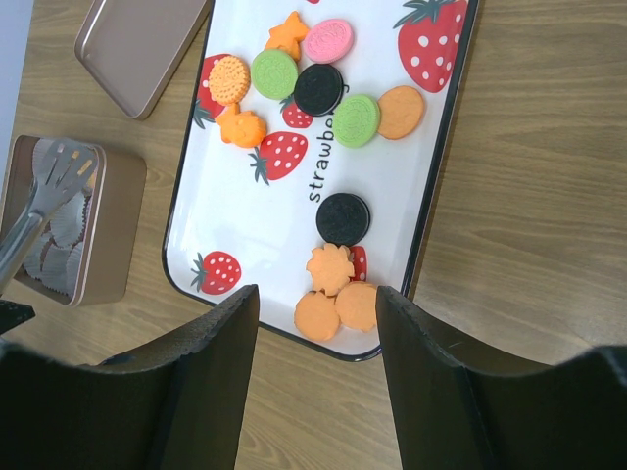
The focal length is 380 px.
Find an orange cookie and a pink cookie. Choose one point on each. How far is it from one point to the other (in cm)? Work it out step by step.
Orange cookie: at (402, 105), depth ≈ 30.0 cm
Pink cookie: at (329, 39), depth ≈ 32.7 cm
Gap in the image plane ≈ 8.7 cm
Depth gap = 32.7 − 30.0 = 2.7 cm
Distance = √(gap in the image plane² + depth gap²) = √(8.7² + 2.7²) = 9.1 cm
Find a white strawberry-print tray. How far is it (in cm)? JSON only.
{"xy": [240, 227], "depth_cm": 38.0}
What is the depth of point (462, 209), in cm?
28.8
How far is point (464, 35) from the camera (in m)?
0.279
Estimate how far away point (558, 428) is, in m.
0.040
